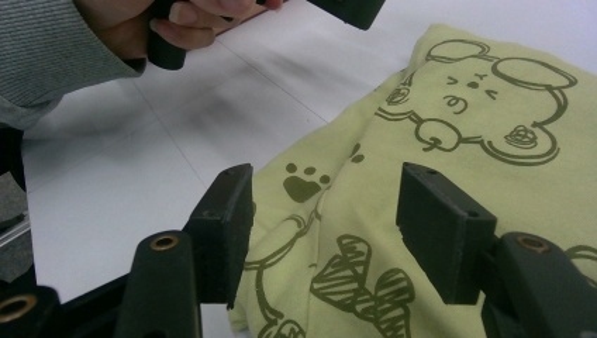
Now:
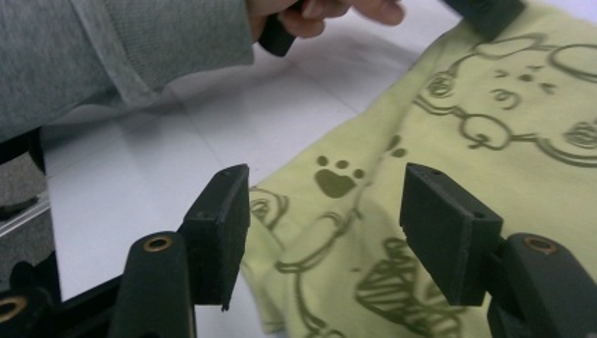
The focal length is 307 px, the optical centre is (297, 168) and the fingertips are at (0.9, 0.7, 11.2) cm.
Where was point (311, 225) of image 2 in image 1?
[276, 227]
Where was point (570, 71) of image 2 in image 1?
[510, 79]
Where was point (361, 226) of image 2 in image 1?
[319, 225]
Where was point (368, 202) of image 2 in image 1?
[327, 204]
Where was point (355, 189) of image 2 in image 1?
[318, 193]
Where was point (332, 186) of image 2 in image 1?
[299, 191]
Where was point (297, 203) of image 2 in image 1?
[265, 208]
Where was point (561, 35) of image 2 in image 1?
[500, 49]
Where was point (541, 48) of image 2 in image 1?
[485, 58]
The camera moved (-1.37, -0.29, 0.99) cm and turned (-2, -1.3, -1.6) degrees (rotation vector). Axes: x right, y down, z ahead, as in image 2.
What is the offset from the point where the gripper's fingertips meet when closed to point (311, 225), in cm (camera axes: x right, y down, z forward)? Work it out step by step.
Same point in image 1: (276, 227)
Lens distortion: small
Without the rotation = (276, 227) rotated by (2, 1.3, 1.6) degrees = (282, 215)
Shift in x = 282 − 311 = -29 px
Pixels from centre = 282 − 297 = -15 px
Depth = (focal length × move right − pixels from centre × move ahead) ÷ shift = (307 × (-1.37) − (-15) × 0.99) ÷ (-29) = (-420.59 − (-14.85)) ÷ (-29) = -405.74 ÷ (-29) = 14.0 cm
Right of the camera = (x − centre x) × depth ÷ focal length = (311 − 297) × 14.0 ÷ 307 = 0.6 cm
Down from the camera = (y − centre y) × depth ÷ focal length = (225 − 168) × 14.0 ÷ 307 = 2.6 cm
From the fingertips = (right, down, depth) − fingertips = (0.6, 2.6, 14.0) − (0.9, 0.7, 11.2) = (-0.3, 1.9, 2.8) cm
Between the fingers? no
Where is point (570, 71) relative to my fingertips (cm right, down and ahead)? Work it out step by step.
Same point in image 1: (510, 79)
Lens distortion: small
Without the rotation = (510, 79) rotated by (2, 1.3, 1.6) degrees = (525, 72)
Shift in x = 525 − 570 = -45 px
Pixels from centre = 525 − 297 = 228 px
Depth = (focal length × move right − pixels from centre × move ahead) ÷ shift = (307 × (-1.37) − 228 × 0.99) ÷ (-45) = (-420.59 − 225.72) ÷ (-45) = -646.31 ÷ (-45) = 14.4 cm
Right of the camera = (x − centre x) × depth ÷ focal length = (570 − 297) × 14.4 ÷ 307 = 12.8 cm
Down from the camera = (y − centre y) × depth ÷ focal length = (71 − 168) × 14.4 ÷ 307 = -4.5 cm
From the fingertips = (right, down, depth) − fingertips = (12.8, -4.5, 14.4) − (0.9, 0.7, 11.2) = (11.9, -5.2, 3.2) cm
Between the fingers? no
